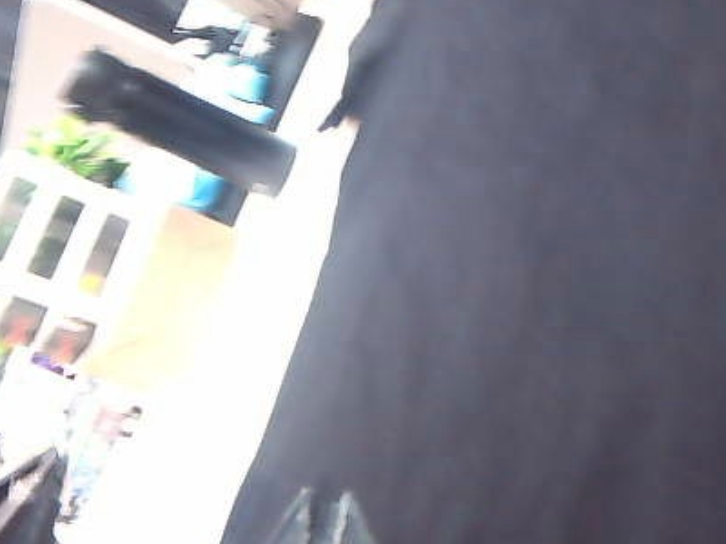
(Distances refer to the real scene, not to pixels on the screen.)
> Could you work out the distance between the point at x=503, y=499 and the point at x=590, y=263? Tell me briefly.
Just about 9.0 cm.
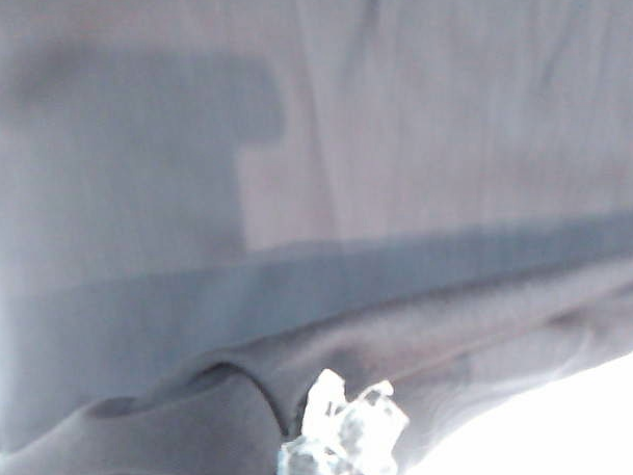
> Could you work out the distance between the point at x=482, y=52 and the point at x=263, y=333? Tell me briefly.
Just about 15.9 cm.
